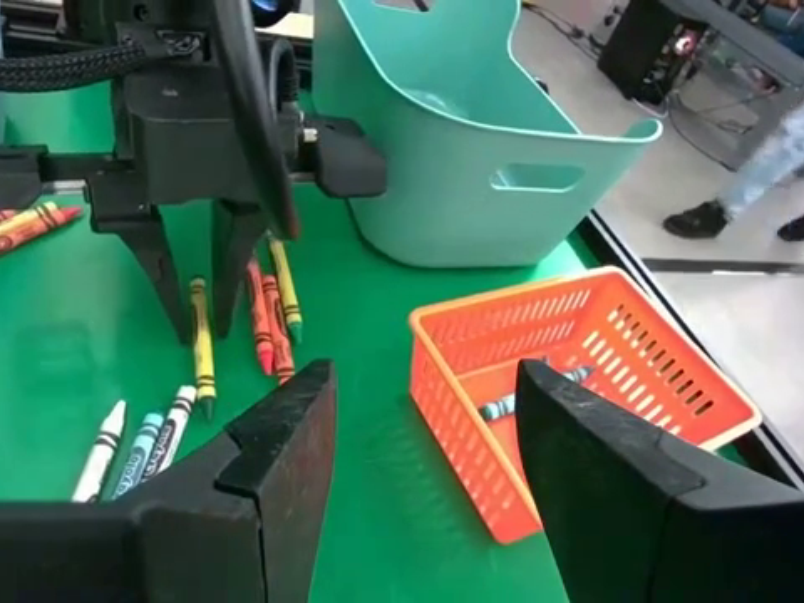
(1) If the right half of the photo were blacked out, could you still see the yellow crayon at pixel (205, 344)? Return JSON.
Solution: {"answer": "yes"}
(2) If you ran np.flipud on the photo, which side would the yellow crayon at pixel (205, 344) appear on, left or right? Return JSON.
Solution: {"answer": "left"}
